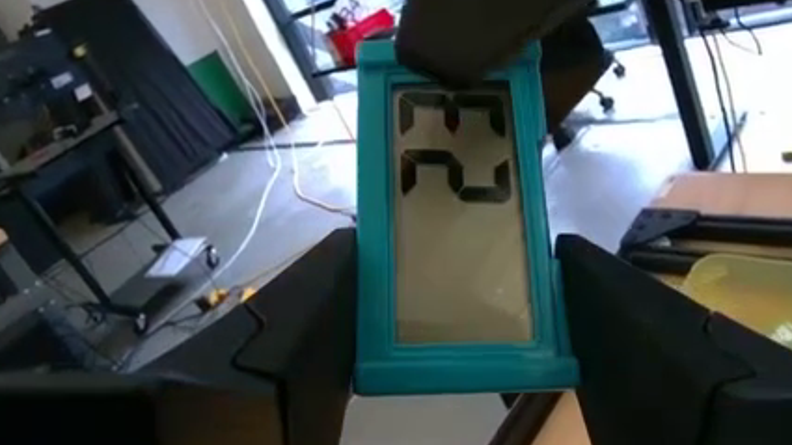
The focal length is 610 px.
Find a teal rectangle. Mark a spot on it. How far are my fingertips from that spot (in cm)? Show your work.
Where the fingertips would meet: pixel (454, 258), depth ≈ 11.0 cm
Teal rectangle: pixel (461, 215), depth ≈ 10.1 cm
Ahead = object depth − fingertip depth = 10.1 − 11.0 = -0.9 cm
Right of the fingertips ≈ 0.0 cm
Down from the fingertips ≈ -0.9 cm
Total distance = √(ahead² + right² + down²) = √((-0.9)² + 0.0² + (-0.9)²) = 1.3 cm
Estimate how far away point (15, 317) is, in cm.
235.9
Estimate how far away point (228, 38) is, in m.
5.03
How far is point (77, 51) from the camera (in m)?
2.82
